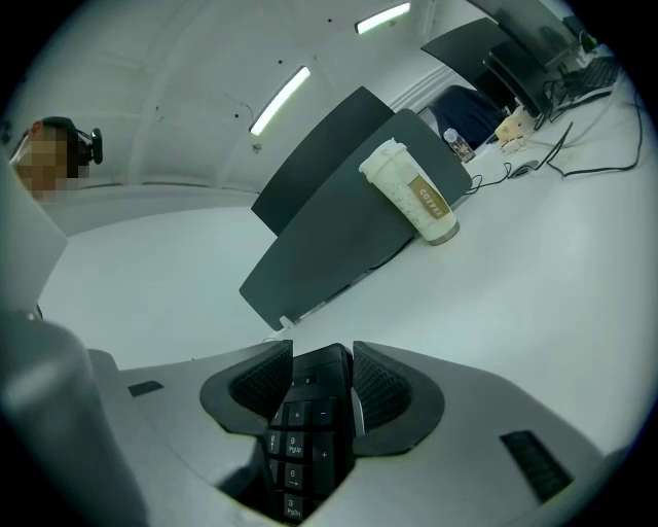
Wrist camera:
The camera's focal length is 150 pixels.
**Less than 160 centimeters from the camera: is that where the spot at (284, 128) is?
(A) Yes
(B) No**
B

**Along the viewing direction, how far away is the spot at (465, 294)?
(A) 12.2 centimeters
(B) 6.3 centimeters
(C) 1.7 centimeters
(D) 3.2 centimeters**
A

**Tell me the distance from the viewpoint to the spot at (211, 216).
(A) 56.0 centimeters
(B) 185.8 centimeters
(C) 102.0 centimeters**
B

